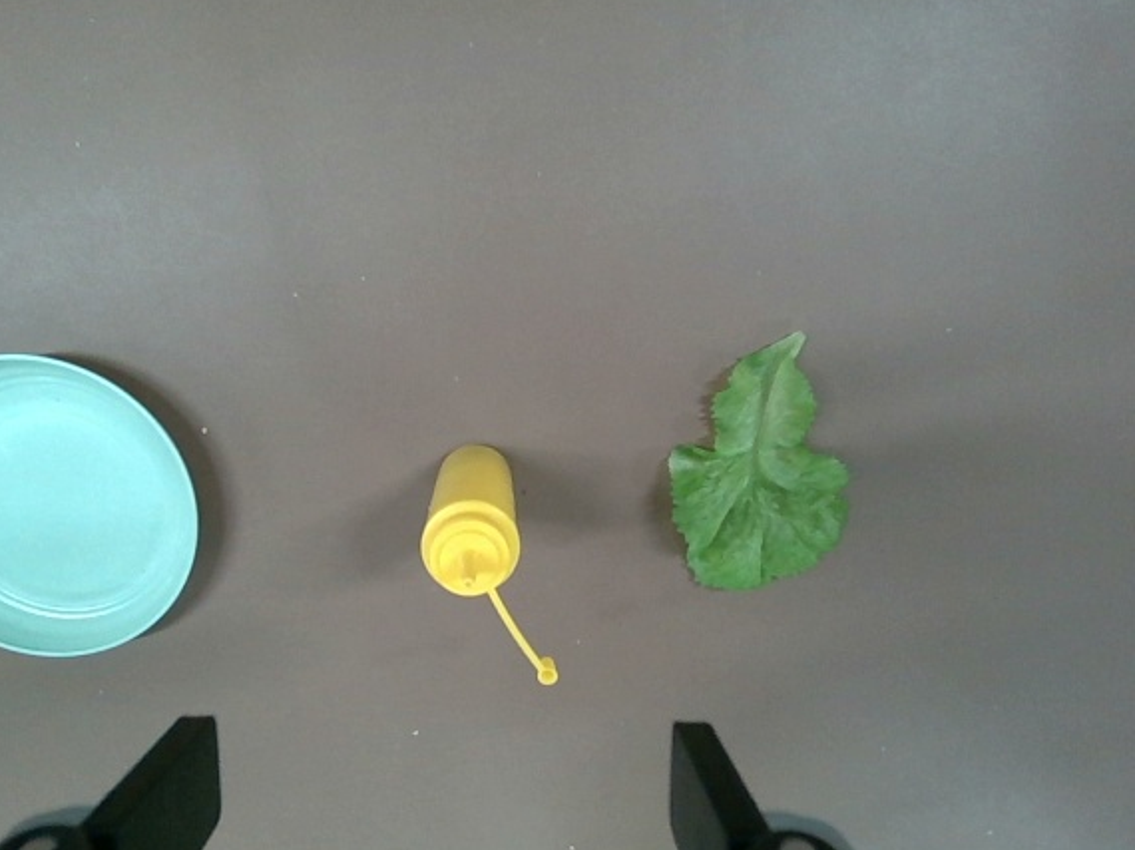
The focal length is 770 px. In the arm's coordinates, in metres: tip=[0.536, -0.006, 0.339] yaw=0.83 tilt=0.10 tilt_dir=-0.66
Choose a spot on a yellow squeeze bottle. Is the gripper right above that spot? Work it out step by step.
Yellow squeeze bottle: at (468, 534)
Going straight down, the gripper lands at: (476, 440)
Offset right in the picture ≈ -0.001 m
Offset up in the picture ≈ -0.016 m
Picture right, in the arm's axes = (cos(yaw), sin(yaw)) = (cos(0.83), sin(0.83)) = (0.675, 0.738)
Picture up, in the arm's axes = (-sin(yaw), cos(yaw)) = (-0.738, 0.675)
Move = offset right × picture right + offset up × picture up = -0.001 × (0.675, 0.738) + (-0.016) × (-0.738, 0.675) = (0.011, -0.012) m
Goal = tip + move = (0.536, -0.006) + (0.011, -0.012) = (0.547, -0.018) m
Length of the move = √(0.011² + (-0.012)²) = 0.016 m
Lined up (within 0.02 m)? 0.016 < 0.02, so yes
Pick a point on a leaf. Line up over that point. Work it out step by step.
Leaf: at (761, 506)
Going straight down, the gripper lands at: (476, 440)
Offset right in the picture ≈ 0.184 m
Offset up in the picture ≈ -0.046 m
Picture right, in the arm's axes = (cos(yaw), sin(yaw)) = (cos(0.83), sin(0.83)) = (0.675, 0.738)
Picture up, in the arm's axes = (-sin(yaw), cos(yaw)) = (-0.738, 0.675)
Move = offset right × picture right + offset up × picture up = 0.184 × (0.675, 0.738) + (-0.046) × (-0.738, 0.675) = (0.158, 0.105) m
Goal = tip + move = (0.536, -0.006) + (0.158, 0.105) = (0.694, 0.099) m
Length of the move = √(0.158² + 0.105²) = 0.190 m
Lined up already (within 0.02 m)? 0.190 ≥ 0.02, so no
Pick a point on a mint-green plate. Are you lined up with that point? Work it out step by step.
Mint-green plate: at (34, 500)
Going straight down, the gripper lands at: (476, 440)
Offset right in the picture ≈ -0.288 m
Offset up in the picture ≈ -0.035 m
Picture right, in the arm's axes = (cos(yaw), sin(yaw)) = (cos(0.83), sin(0.83)) = (0.675, 0.738)
Picture up, in the arm's axes = (-sin(yaw), cos(yaw)) = (-0.738, 0.675)
Move = offset right × picture right + offset up × picture up = -0.288 × (0.675, 0.738) + (-0.035) × (-0.738, 0.675) = (-0.169, -0.236) m
Goal = tip + move = (0.536, -0.006) + (-0.169, -0.236) = (0.367, -0.242) m
Length of the move = √((-0.169)² + (-0.236)²) = 0.290 m
Lined up (within 0.02 m)? 0.290 ≥ 0.02, so no
